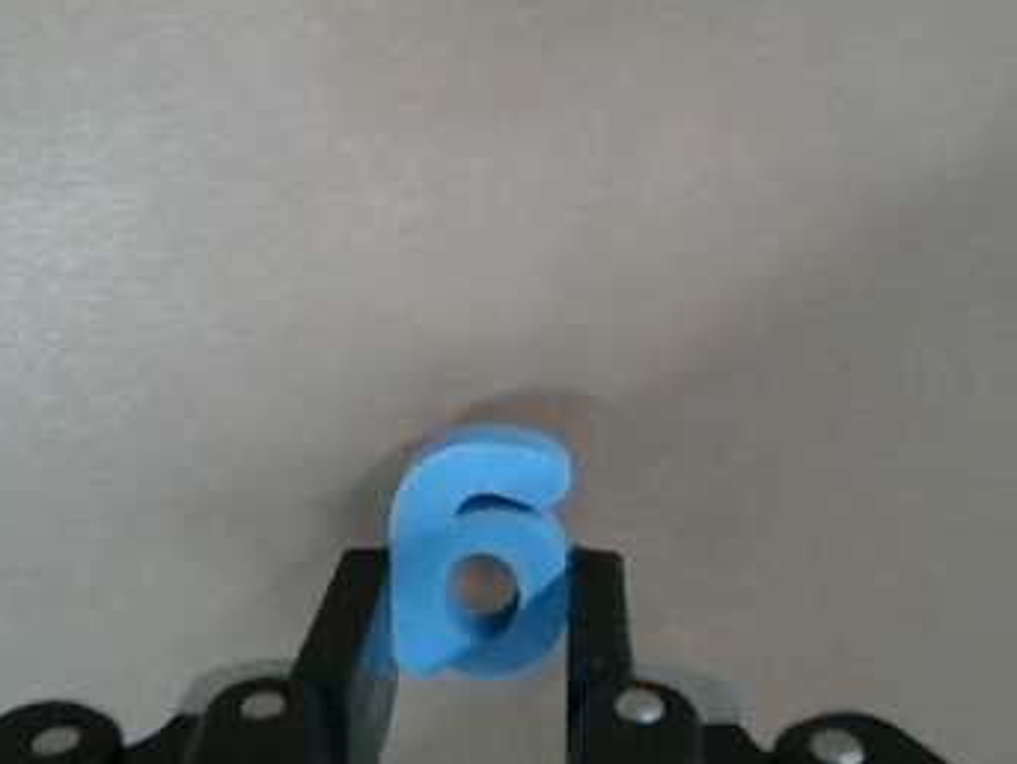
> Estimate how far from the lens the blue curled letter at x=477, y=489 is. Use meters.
0.149 meters
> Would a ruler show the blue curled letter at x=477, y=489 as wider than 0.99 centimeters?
yes
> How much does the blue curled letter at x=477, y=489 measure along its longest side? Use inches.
1.3 inches
